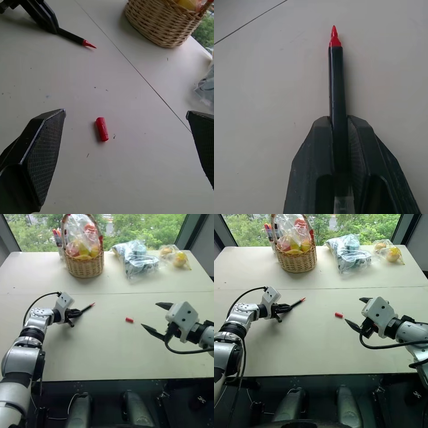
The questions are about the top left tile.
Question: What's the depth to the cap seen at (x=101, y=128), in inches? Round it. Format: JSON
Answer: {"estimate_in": 9}

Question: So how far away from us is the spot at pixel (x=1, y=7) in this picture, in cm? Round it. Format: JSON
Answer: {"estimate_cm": 27}

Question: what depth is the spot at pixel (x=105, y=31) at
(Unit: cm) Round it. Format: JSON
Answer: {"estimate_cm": 42}

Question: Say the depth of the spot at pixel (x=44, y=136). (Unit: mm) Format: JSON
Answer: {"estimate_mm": 73}

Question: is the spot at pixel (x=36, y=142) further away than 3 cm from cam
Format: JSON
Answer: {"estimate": true}

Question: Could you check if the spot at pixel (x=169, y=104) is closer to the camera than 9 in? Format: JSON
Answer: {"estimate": false}

